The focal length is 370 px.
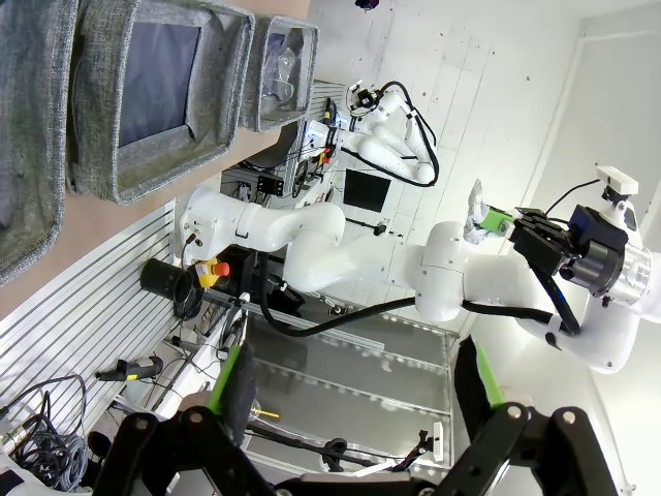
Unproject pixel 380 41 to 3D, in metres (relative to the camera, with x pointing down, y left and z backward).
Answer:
(-1.895, -0.409, -2.967)

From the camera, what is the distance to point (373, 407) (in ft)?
9.75

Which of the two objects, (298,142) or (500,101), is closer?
(298,142)

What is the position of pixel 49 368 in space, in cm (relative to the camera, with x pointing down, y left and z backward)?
(20.1, 50.2, -49.9)

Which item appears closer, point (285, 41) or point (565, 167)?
point (285, 41)

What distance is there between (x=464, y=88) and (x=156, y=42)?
126.37 inches

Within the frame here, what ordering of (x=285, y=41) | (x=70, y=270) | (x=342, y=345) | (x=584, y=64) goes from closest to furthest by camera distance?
(x=70, y=270) < (x=285, y=41) < (x=584, y=64) < (x=342, y=345)

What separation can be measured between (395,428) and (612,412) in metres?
1.81

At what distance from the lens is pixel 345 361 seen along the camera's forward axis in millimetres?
3442

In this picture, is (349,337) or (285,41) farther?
(349,337)

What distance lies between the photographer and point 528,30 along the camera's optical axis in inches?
102.51

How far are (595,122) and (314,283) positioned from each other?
2.65 metres

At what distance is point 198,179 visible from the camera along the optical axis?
64.3 cm

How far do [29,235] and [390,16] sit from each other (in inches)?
134.70

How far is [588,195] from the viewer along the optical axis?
2.21 metres

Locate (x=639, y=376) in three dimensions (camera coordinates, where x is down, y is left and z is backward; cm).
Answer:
(58.0, -144.5, -127.8)

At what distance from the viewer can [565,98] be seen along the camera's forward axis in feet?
9.06

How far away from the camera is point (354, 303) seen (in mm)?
4253

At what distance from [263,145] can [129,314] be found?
0.53 metres

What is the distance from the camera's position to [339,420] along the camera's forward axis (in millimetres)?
2783

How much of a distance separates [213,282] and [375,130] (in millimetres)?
1307

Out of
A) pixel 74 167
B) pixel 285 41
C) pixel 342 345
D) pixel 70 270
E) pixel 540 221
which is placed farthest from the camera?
pixel 342 345

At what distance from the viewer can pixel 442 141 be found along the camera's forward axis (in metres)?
3.27
